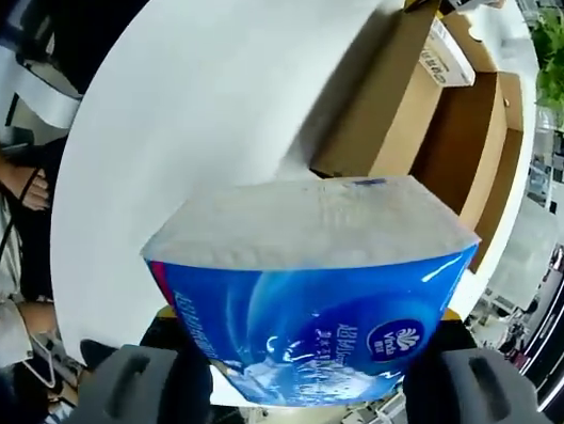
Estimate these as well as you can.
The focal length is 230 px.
**Which one is closer to the lens, the spot at (x=231, y=45) or the open cardboard shoe box at (x=442, y=123), in this image?**
the spot at (x=231, y=45)

**Out of the tissue pack at (x=315, y=294) and the white table at (x=208, y=100), which is closer in?**
the tissue pack

**Is the spot at (x=235, y=174) more distant from the camera than 310 millimetres?**
no

**camera to the spot at (x=287, y=25) distance pls**
173 millimetres

**How much greater is the camera distance to the spot at (x=148, y=319) than to the spot at (x=228, y=299)?**
173 millimetres

**Could you estimate how far the spot at (x=163, y=216) is from the camera?**
199 millimetres

**the depth at the spot at (x=241, y=161)?**
207 millimetres

